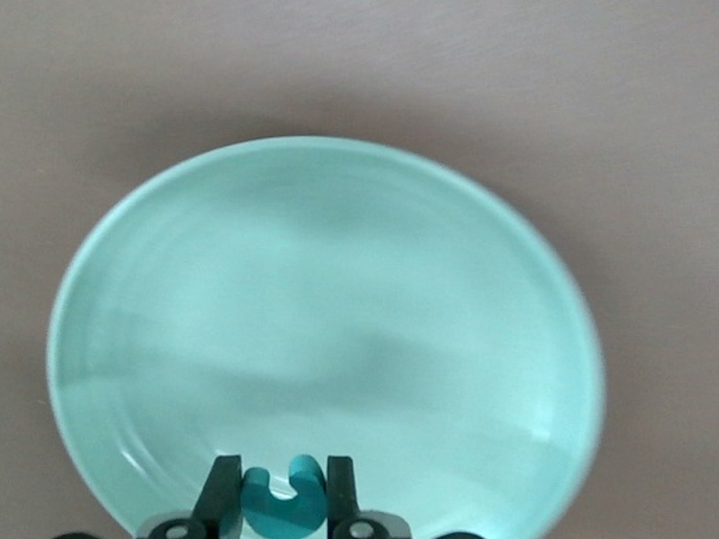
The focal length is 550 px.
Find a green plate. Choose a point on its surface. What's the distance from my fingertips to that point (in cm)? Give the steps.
Where the fingertips would meet: pixel (281, 487), depth ≈ 16.4 cm
Green plate: pixel (319, 295), depth ≈ 20.7 cm
Forward = object depth - fingertip depth = 20.7 - 16.4 = 4.3 cm
Right of the fingertips ≈ 1.2 cm
Down from the fingertips ≈ -5.6 cm
Total distance = √(forward² + right² + down²) = √(4.3² + 1.2² + (-5.6)²) = 7.2 cm
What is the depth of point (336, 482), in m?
0.14
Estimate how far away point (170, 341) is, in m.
0.22
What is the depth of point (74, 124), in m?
0.20
